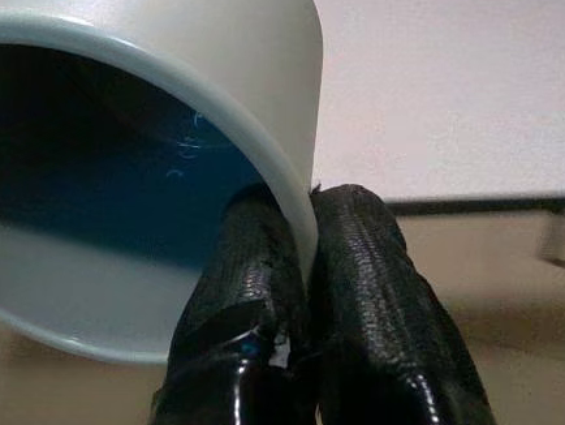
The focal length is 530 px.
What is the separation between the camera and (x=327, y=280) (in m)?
0.071

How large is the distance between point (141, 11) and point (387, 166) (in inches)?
10.81

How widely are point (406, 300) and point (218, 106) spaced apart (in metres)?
0.034

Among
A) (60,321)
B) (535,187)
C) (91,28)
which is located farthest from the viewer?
(535,187)

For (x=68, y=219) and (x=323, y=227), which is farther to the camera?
(x=68, y=219)

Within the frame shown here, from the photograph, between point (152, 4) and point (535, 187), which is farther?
point (535, 187)

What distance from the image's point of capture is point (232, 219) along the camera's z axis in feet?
0.247

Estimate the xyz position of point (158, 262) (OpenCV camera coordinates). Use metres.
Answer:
(-0.029, 0.011, 0.122)

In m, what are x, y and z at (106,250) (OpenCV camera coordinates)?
(-0.040, 0.009, 0.120)

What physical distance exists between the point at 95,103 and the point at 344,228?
0.093 m

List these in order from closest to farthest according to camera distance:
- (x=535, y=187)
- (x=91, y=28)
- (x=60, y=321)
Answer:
(x=91, y=28) → (x=60, y=321) → (x=535, y=187)

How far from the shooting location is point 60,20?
0.213 ft

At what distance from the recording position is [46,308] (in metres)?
0.103

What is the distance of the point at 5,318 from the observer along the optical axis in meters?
0.096

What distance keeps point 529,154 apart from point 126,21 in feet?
1.085

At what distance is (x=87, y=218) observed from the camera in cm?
12.2

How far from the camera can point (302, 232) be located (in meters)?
0.077

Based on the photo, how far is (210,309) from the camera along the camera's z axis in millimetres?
64

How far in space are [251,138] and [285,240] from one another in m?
0.014

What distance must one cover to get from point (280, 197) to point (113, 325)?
0.052 metres

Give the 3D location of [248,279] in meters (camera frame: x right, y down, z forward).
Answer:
(-0.004, 0.008, 0.064)

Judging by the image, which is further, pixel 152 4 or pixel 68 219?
pixel 68 219

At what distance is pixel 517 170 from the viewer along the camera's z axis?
1.089ft
